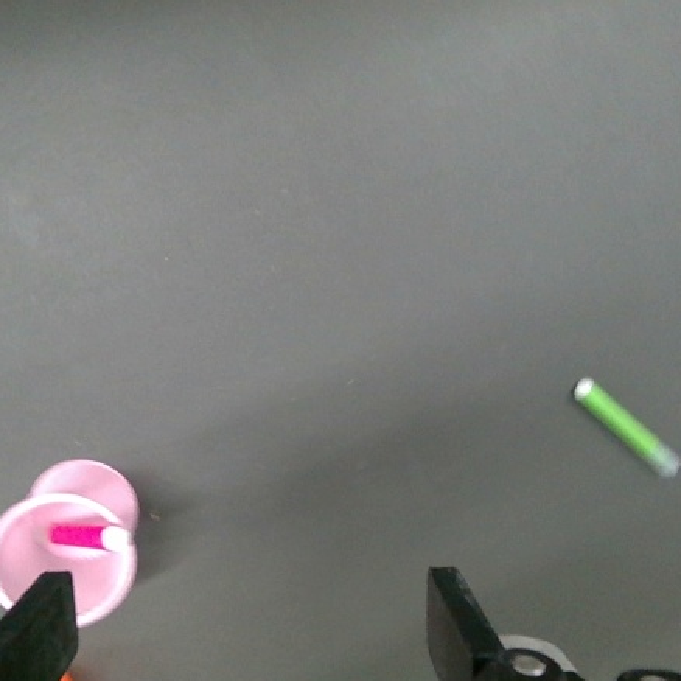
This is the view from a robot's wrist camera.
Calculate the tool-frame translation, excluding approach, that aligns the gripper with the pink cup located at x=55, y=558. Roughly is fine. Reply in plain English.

Move 163 mm left and 93 mm down.

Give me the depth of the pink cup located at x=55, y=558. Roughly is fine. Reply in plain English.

Approximately 439 mm.

